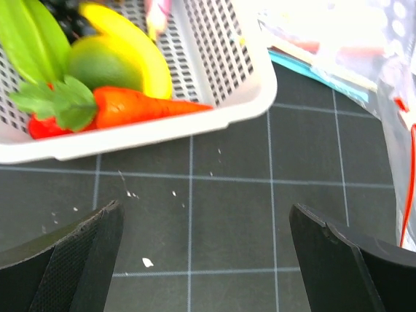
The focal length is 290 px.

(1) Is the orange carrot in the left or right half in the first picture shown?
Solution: left
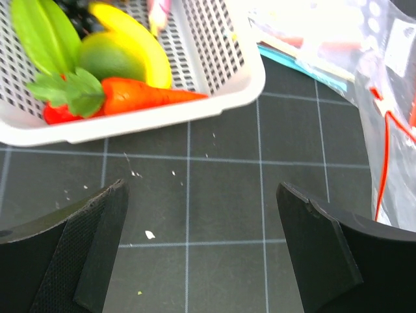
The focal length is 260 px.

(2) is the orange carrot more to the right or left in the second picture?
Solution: left
